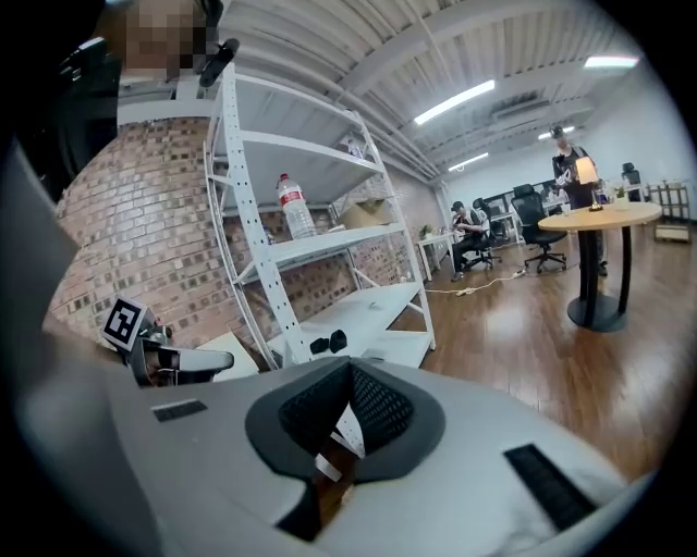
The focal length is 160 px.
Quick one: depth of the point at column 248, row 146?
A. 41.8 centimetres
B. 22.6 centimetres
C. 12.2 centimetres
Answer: A
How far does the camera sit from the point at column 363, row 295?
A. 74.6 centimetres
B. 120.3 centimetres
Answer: B
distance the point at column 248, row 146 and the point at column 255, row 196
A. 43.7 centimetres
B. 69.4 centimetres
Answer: A
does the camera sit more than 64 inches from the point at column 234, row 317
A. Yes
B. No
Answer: B
